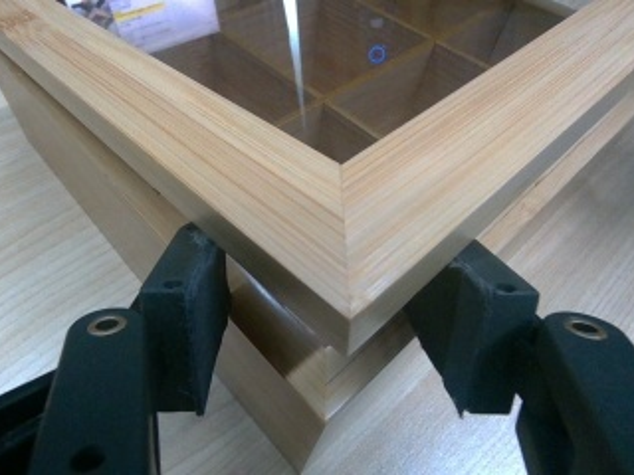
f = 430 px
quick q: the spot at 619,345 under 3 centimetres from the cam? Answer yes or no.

no

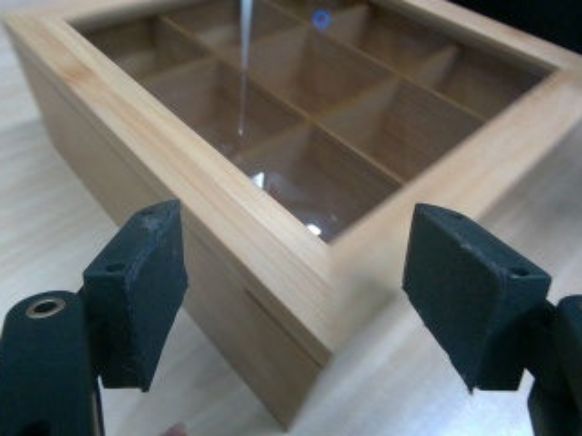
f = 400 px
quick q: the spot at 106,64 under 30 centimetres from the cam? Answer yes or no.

yes

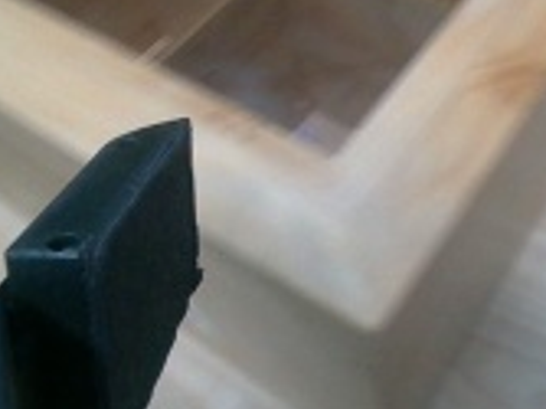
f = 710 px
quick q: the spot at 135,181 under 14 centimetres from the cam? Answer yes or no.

yes

